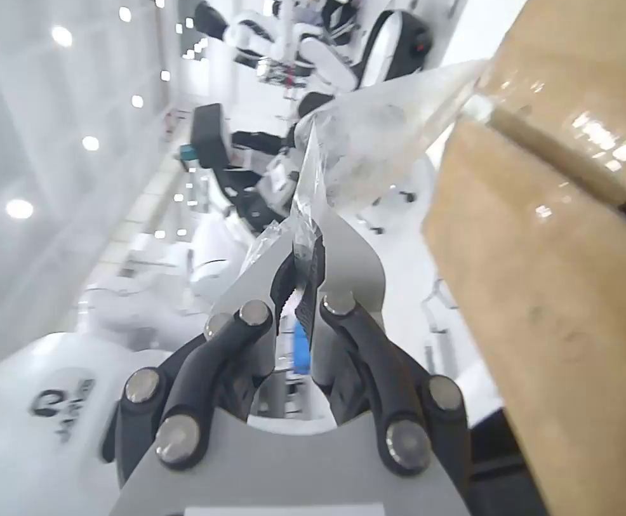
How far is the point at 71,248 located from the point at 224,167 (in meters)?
5.741

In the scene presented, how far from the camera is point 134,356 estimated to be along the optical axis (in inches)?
16.70

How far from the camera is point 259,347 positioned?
0.273 feet

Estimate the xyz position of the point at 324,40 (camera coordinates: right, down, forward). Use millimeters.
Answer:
(69, -1314, 1711)

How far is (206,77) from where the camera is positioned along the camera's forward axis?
19.172 ft

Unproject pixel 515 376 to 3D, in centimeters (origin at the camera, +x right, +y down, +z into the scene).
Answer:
(9.8, 5.7, 15.1)

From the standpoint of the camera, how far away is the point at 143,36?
16.407 ft

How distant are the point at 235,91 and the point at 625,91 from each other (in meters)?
6.956

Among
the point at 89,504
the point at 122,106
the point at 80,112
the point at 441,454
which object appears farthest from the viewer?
the point at 122,106

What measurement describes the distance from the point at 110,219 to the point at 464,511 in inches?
246.87

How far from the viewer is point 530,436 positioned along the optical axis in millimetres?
140

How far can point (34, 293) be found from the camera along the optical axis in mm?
4120

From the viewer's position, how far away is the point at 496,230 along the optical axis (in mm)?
168

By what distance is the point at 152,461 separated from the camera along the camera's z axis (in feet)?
0.183

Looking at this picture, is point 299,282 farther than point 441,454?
Yes

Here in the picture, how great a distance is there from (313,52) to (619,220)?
2003 mm

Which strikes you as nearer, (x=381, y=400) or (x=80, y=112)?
(x=381, y=400)

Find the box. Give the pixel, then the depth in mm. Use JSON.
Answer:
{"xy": [572, 323], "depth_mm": 123}
